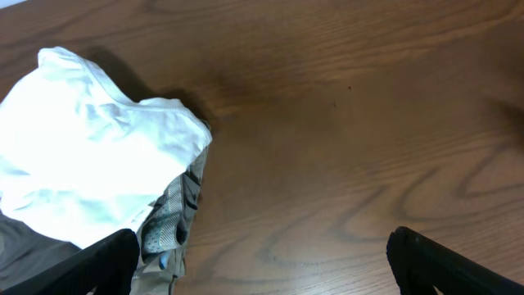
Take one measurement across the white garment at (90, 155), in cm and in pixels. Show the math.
Physical span ≈ 19.2 cm
Endpoints: (53, 237), (120, 90)
Span in pixels = √((120 − 53)² + (237 − 90)²) = 162 px
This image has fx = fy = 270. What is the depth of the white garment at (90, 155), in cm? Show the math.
Distance from the camera = focal length × physical span ÷ span in pixels = 270 × 19.2 ÷ 162 = 32.0 cm
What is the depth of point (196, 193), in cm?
38.9
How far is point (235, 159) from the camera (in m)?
0.416
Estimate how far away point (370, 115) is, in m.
0.418
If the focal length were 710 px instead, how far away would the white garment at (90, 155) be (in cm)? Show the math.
Distance from the camera = focal length × physical span ÷ span in pixels = 710 × 19.2 ÷ 162 = 84.1 cm
